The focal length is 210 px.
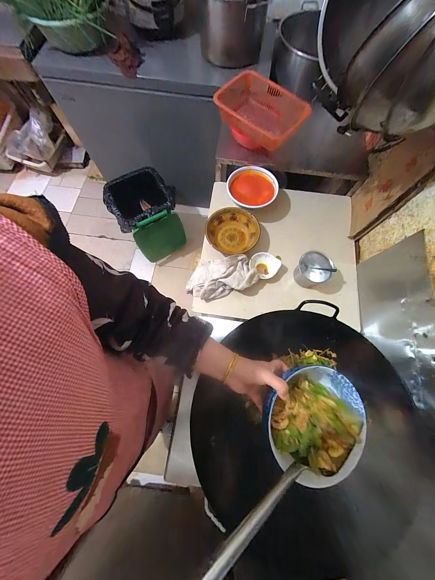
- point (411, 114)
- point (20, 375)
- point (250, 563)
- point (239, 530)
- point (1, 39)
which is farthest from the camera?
point (1, 39)

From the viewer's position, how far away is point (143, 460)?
111.1cm

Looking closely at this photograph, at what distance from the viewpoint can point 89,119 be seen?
1.045m

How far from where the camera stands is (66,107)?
1015mm

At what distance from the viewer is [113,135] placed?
1120 millimetres

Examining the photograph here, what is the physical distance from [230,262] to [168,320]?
422mm

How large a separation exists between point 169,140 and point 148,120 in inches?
5.24

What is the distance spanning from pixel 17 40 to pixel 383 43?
1277mm

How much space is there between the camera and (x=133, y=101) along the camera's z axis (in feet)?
3.086

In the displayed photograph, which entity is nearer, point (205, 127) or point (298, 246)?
point (298, 246)

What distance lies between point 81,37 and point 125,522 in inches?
68.72

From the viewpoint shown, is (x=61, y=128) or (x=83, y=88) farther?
(x=61, y=128)

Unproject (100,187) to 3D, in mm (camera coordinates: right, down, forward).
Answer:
(-864, -754, 1547)

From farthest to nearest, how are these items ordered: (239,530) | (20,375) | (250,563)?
(250,563)
(239,530)
(20,375)

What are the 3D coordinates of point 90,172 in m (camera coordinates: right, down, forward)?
(-0.925, -0.853, 1.520)

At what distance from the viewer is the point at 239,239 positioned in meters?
0.832

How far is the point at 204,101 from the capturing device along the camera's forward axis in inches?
35.25

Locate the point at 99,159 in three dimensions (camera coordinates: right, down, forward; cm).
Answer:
(-72.7, -80.5, 129.1)

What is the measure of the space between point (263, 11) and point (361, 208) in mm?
886

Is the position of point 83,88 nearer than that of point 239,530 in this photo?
No

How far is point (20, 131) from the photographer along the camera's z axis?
1225 mm

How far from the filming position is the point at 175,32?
857mm

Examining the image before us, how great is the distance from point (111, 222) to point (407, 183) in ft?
5.356
